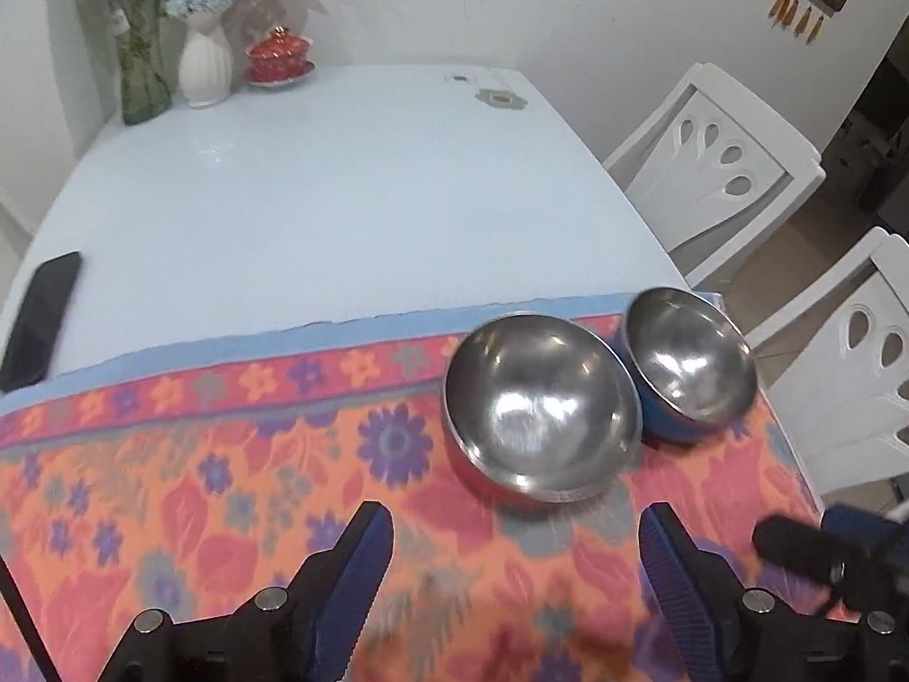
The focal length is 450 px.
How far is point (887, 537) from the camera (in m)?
0.151
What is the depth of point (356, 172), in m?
0.441
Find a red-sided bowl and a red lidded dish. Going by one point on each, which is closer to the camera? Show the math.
Red-sided bowl: at (543, 405), depth ≈ 30.4 cm
Red lidded dish: at (279, 55), depth ≈ 47.4 cm
Compare the depths: 30.4 < 47.4
Closer to the camera: red-sided bowl
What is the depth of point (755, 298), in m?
1.823
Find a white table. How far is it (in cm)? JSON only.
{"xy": [341, 193], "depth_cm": 41.7}
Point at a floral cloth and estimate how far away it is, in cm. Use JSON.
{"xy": [221, 489], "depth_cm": 23.9}
